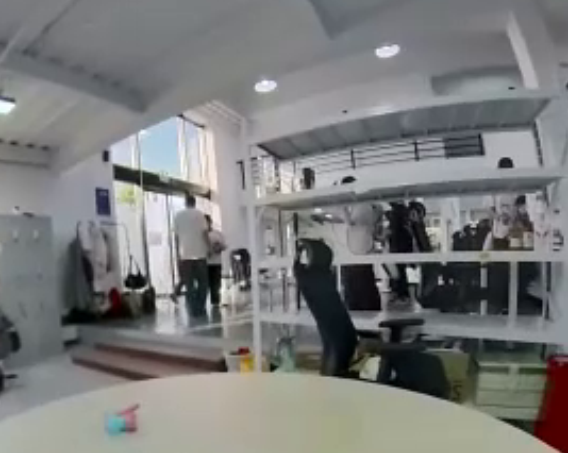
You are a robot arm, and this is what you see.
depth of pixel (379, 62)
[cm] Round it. approx. 689 cm
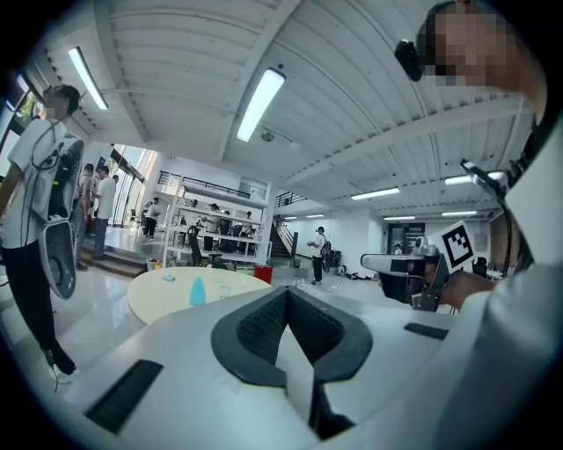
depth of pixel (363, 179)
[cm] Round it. approx. 299 cm
